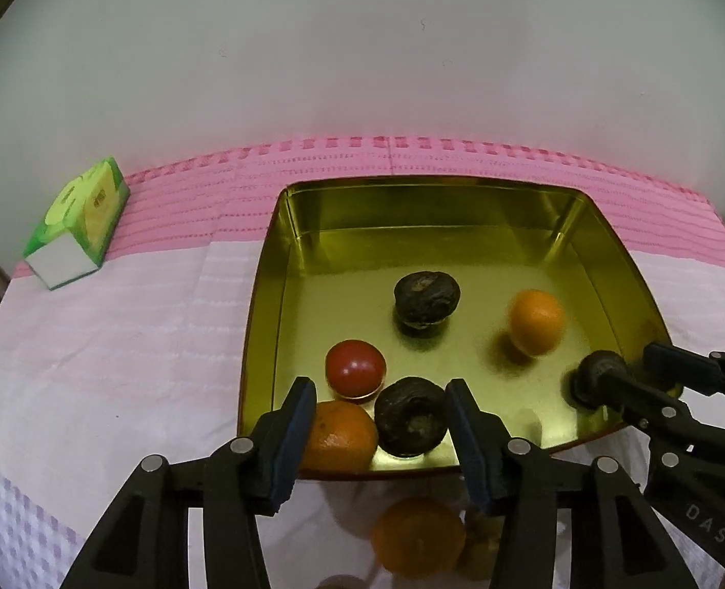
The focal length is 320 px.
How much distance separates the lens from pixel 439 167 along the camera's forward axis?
0.963ft

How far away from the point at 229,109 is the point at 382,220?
0.765 feet

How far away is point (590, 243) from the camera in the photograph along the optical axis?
0.201 m

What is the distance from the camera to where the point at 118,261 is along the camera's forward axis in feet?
0.791

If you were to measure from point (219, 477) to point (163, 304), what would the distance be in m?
0.193

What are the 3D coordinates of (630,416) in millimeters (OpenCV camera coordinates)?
(117, 53, 94)

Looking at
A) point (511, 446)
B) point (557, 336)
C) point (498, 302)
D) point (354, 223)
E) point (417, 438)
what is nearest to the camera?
point (511, 446)

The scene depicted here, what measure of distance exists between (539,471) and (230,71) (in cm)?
39.1

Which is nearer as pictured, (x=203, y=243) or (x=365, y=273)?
(x=365, y=273)

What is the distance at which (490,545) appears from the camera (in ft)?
0.363

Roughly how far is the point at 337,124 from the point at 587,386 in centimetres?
33.6

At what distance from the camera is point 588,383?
0.145 meters

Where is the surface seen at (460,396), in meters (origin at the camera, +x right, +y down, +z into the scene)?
(0.033, 0.035, 0.101)

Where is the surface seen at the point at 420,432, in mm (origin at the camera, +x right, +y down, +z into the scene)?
(26, 62, 132)

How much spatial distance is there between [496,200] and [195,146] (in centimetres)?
34.5

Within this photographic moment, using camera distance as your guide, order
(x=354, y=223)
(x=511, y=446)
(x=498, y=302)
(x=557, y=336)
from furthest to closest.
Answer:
(x=354, y=223) → (x=498, y=302) → (x=557, y=336) → (x=511, y=446)

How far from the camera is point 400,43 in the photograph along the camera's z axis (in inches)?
9.44

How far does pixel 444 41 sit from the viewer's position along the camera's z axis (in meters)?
0.234

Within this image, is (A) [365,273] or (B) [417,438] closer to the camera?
(B) [417,438]

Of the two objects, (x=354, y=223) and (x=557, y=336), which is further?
(x=354, y=223)

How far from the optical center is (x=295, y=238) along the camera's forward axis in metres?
0.234

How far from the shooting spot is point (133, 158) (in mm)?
318

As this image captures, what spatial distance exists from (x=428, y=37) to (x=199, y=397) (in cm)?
36.2
